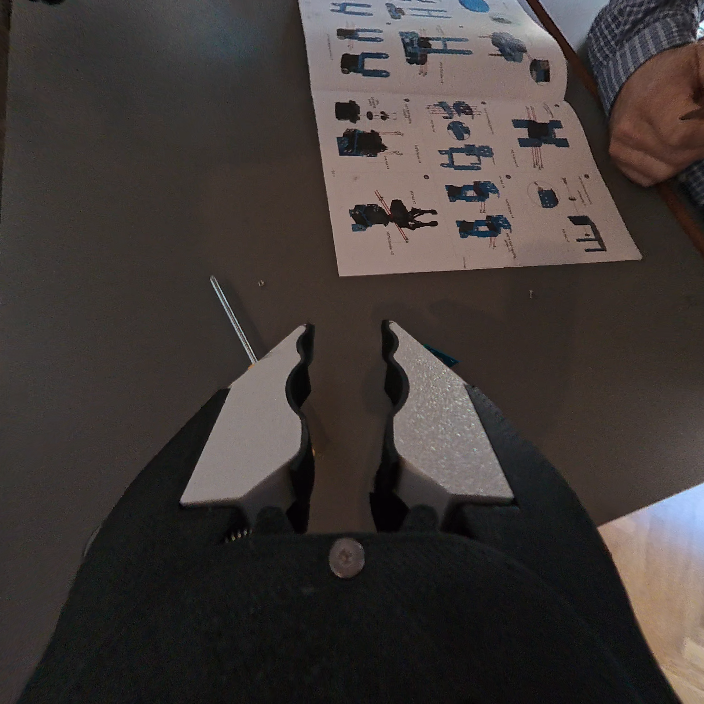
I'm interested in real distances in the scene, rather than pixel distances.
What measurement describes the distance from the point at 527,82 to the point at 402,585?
0.469 meters

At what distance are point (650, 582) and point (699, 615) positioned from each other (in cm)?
19.6

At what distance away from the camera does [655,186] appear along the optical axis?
1.020 feet

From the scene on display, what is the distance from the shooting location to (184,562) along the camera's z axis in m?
0.053

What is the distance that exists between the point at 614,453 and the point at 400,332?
210 mm

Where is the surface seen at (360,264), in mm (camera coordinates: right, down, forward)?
(7, -70, 236)

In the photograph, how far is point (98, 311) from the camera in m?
0.199

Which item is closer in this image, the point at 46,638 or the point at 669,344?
the point at 46,638

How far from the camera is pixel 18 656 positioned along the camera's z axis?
0.467 feet

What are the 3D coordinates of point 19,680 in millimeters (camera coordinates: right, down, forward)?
(-157, 156, 140)

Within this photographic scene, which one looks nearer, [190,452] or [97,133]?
[190,452]

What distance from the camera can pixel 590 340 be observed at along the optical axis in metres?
0.242

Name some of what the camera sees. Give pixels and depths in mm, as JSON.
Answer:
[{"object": "thin metal rod", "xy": [232, 318], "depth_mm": 205}, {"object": "dark table", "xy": [133, 190], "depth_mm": 231}, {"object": "open instruction booklet", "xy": [457, 152], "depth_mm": 287}]

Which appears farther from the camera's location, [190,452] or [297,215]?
[297,215]

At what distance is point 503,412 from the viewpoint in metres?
0.214

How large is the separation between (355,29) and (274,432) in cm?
43.2

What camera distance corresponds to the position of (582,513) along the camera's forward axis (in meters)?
0.060

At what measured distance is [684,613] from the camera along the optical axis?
3.269 feet
